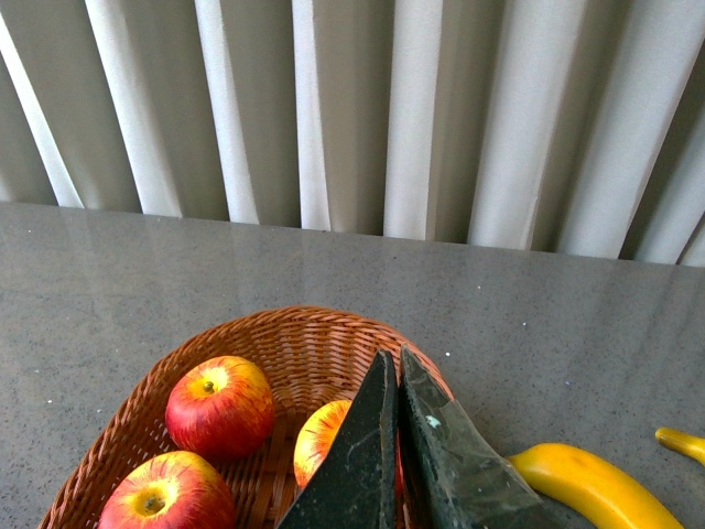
Comparing the spot at (563, 392) and the spot at (302, 453), the smaller distance from the camera belongs to the spot at (302, 453).
The spot at (371, 450) lies at roughly 6.7 centimeters from the camera.
Measured from the camera, the spot at (220, 105) is 58.8 centimeters away.
